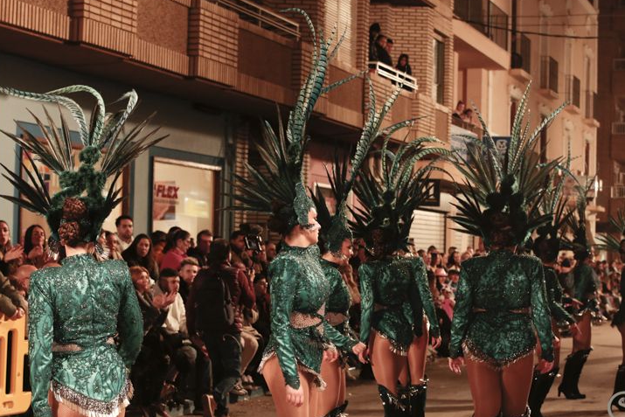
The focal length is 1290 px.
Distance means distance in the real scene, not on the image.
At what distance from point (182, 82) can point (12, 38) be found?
4187mm

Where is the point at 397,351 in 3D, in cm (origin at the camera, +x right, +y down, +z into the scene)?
(69, 117, 1045)

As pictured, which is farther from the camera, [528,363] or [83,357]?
[528,363]

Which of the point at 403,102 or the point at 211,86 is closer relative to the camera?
the point at 211,86

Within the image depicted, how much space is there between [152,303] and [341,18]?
43.8 feet

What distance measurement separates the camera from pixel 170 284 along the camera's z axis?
43.4 ft

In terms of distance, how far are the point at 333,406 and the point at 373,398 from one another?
7.31m

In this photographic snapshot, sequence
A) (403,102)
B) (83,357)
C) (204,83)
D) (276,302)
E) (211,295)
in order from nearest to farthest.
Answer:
(83,357)
(276,302)
(211,295)
(204,83)
(403,102)

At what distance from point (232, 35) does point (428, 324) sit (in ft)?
31.7

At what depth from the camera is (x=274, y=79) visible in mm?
21526

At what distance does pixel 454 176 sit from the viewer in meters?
33.2

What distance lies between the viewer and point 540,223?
10120 millimetres

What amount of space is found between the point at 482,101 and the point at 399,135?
1052 cm

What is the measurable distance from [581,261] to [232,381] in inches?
190

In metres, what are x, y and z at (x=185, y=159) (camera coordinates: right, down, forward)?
(-2.07, -0.80, 21.01)

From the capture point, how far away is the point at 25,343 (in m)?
11.4

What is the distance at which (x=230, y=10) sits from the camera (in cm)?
2159

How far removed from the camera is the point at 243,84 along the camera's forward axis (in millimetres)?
20200

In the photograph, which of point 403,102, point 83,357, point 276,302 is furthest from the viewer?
point 403,102

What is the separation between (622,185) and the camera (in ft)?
193

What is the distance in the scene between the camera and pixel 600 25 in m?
60.4

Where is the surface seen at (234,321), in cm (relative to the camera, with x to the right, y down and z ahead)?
(-82, 119, 1352)

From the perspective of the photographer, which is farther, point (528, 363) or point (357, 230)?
point (357, 230)
